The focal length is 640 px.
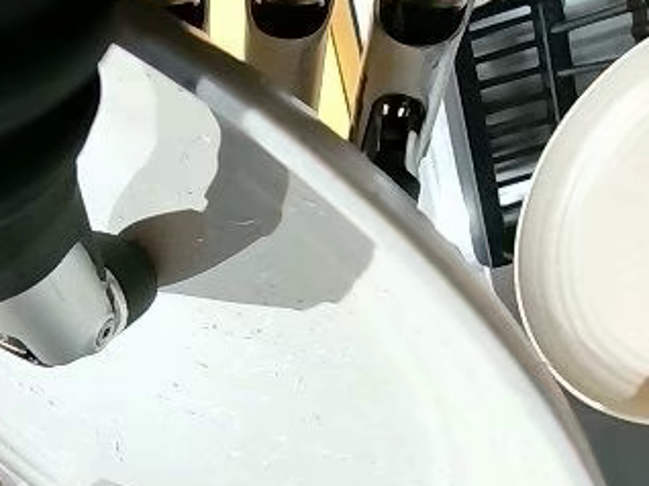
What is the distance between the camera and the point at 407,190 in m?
0.13

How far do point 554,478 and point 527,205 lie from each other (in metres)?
0.34

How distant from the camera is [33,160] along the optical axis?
0.200 feet

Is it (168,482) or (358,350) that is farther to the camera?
(168,482)

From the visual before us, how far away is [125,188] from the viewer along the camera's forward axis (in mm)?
127

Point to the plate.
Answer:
[388,464]

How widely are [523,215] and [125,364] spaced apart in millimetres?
316

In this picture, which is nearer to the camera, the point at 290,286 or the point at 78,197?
the point at 78,197

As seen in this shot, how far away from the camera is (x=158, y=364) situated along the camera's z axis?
0.533 feet

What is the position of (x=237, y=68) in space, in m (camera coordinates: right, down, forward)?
(-0.010, -0.020, 0.076)

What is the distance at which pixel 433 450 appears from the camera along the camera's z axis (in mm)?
135

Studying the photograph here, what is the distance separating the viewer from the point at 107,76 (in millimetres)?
115

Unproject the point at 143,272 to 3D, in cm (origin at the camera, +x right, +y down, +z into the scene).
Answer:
(-3.7, 0.6, 13.0)

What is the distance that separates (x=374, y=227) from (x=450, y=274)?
0.035 feet

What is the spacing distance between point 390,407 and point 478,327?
0.192 ft

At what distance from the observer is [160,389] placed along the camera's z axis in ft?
0.55

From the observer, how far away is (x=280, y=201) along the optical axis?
0.390 feet

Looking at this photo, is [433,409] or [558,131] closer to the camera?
[433,409]
